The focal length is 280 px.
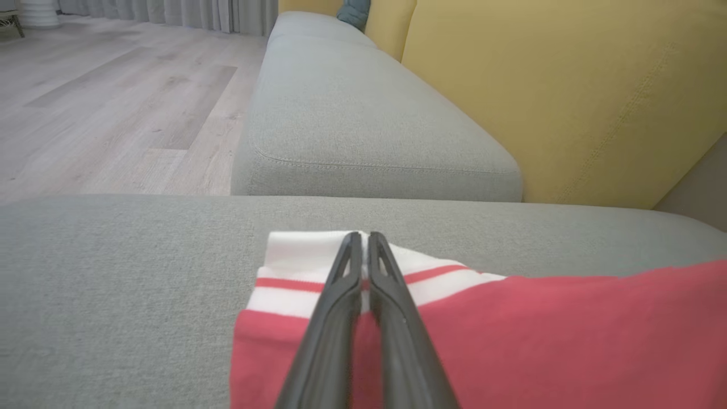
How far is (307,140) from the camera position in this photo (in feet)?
1.499

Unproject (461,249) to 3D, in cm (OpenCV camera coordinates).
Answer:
(9.5, 3.1, 26.7)

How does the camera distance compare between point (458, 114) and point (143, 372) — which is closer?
point (143, 372)

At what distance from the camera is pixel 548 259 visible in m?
0.273

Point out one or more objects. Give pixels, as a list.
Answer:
- cloth (304, 254)

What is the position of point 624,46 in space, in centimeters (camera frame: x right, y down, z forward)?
(43.3, -28.2, 43.2)

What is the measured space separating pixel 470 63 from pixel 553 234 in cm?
70.1

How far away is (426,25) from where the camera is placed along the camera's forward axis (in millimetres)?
1104

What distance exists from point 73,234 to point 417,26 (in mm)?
1370

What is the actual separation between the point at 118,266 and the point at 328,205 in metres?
0.183

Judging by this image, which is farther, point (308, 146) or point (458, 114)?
point (458, 114)

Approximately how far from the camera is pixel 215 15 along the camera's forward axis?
2763 millimetres

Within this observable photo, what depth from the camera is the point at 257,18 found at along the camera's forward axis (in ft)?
9.481

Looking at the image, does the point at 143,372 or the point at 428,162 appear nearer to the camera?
the point at 143,372

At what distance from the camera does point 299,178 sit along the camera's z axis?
0.435m

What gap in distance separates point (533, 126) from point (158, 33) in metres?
3.163

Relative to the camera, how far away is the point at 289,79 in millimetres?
667

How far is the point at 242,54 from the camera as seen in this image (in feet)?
7.241
